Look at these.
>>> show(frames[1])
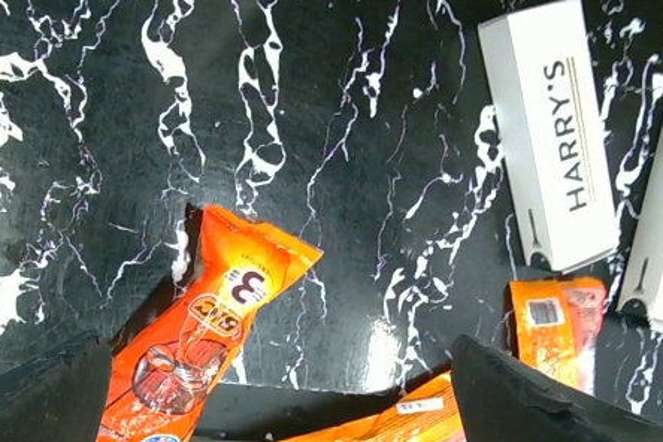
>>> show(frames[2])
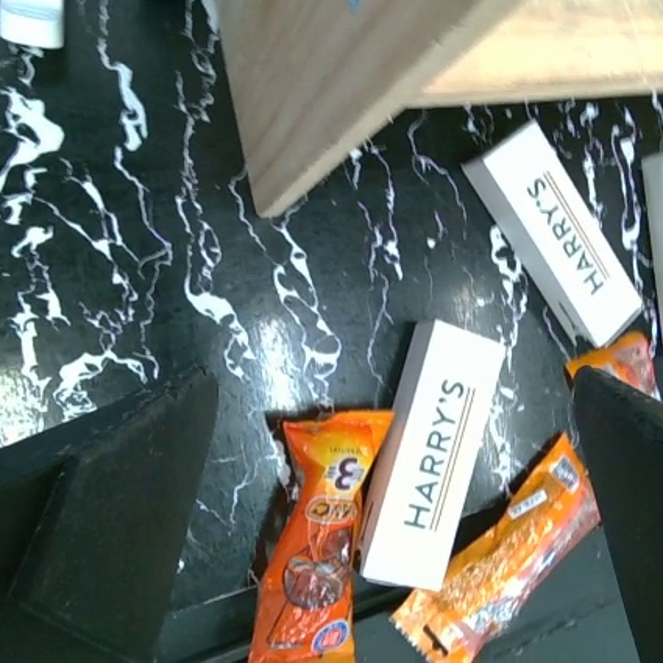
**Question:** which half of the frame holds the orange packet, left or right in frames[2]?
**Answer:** right

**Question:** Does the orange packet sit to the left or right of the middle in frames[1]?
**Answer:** left

